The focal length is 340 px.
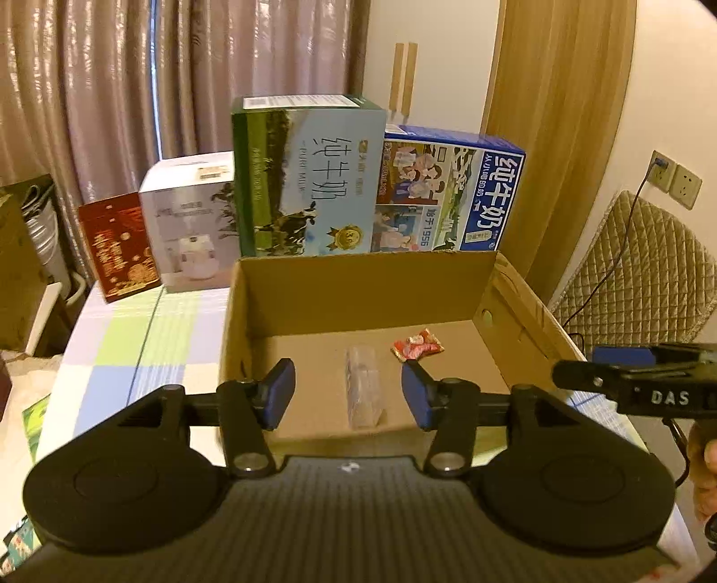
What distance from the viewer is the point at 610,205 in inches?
27.31

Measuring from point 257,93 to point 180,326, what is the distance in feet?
3.390

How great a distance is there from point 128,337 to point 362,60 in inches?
50.22

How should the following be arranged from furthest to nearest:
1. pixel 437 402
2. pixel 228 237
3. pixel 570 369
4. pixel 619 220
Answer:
pixel 619 220 → pixel 228 237 → pixel 570 369 → pixel 437 402

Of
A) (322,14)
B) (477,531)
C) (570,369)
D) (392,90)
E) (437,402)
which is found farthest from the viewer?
(322,14)

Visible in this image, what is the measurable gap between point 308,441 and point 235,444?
162 mm

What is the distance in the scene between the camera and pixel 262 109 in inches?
14.34

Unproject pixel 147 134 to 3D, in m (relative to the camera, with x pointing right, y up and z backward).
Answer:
(-0.802, 0.591, -1.049)

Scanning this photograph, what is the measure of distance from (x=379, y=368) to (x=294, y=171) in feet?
0.923

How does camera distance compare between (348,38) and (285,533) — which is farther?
(348,38)

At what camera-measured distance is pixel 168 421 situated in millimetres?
71

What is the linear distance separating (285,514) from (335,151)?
43.3 cm

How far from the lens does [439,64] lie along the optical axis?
0.664m

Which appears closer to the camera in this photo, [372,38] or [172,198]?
[172,198]

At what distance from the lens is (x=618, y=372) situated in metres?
0.139

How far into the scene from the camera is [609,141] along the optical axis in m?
0.671

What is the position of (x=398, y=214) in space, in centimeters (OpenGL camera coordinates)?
(8.2, 11.8, -56.0)

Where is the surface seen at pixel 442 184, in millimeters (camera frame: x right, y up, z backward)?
(158, 168, -535)

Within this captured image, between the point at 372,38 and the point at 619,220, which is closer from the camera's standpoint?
the point at 619,220

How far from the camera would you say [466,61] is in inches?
22.40

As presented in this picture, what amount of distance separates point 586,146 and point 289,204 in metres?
0.783

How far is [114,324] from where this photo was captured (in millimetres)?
420

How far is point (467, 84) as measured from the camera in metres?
0.593
